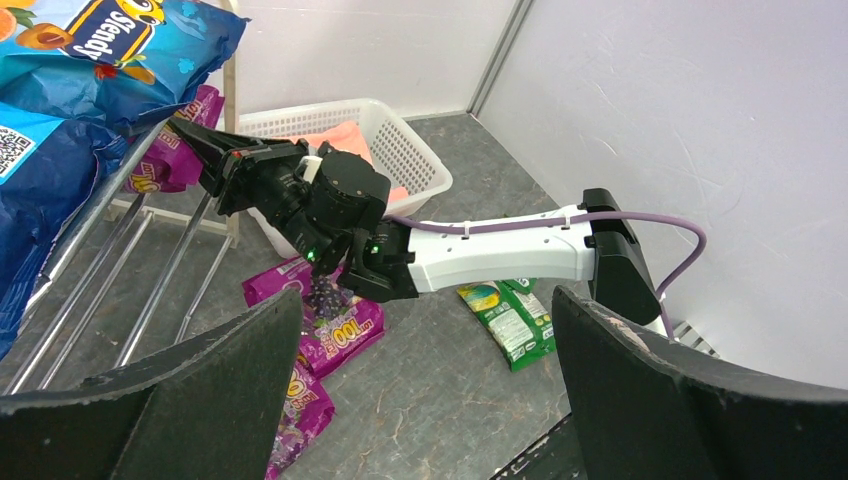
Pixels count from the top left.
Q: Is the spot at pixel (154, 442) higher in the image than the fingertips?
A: No
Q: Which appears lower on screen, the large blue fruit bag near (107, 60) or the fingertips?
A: The fingertips
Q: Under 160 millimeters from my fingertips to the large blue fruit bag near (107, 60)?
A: No
